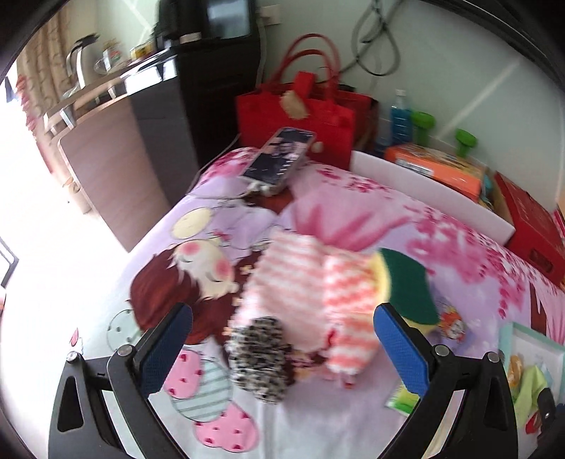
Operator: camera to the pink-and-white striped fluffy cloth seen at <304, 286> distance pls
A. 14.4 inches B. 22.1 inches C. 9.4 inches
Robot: C
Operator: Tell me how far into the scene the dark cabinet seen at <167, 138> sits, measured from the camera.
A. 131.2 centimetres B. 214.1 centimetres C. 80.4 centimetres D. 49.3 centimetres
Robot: D
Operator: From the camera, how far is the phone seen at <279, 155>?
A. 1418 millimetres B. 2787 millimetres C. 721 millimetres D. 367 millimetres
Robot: D
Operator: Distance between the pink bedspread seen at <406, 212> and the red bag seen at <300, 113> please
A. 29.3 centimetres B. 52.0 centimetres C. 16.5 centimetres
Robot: A
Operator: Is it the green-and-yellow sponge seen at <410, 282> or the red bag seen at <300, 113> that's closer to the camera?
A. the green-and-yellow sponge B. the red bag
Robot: A
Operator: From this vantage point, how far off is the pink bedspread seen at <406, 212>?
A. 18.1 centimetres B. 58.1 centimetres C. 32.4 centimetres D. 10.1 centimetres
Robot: C
